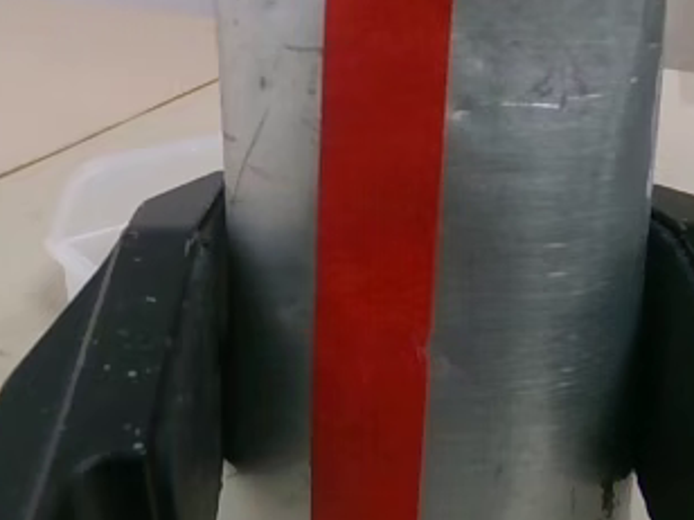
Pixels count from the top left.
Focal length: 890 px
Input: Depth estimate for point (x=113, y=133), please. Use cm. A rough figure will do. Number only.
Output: 39
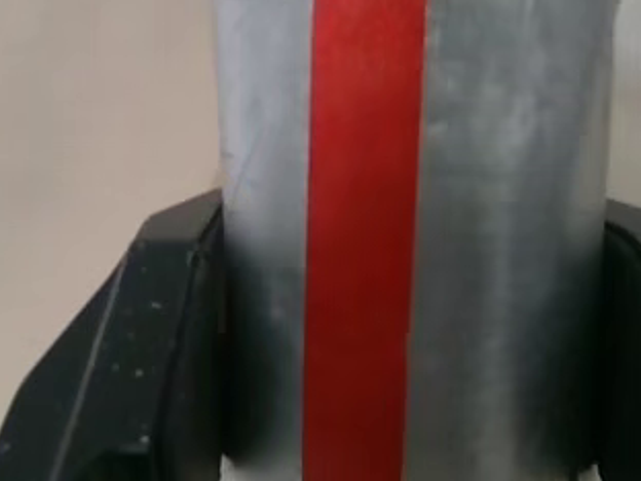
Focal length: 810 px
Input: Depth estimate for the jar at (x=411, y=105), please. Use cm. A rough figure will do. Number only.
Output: 7
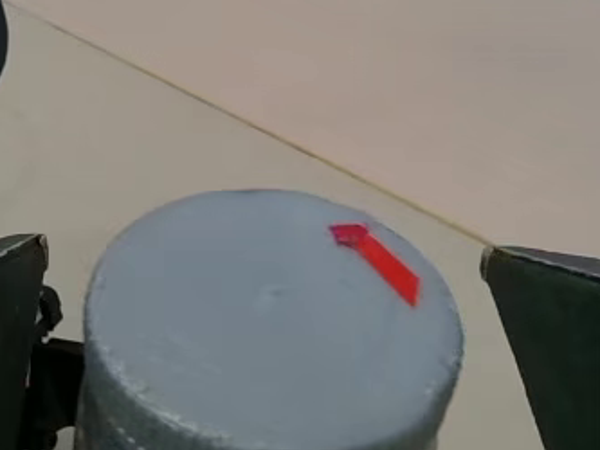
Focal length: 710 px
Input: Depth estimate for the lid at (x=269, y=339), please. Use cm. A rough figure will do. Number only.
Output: 8
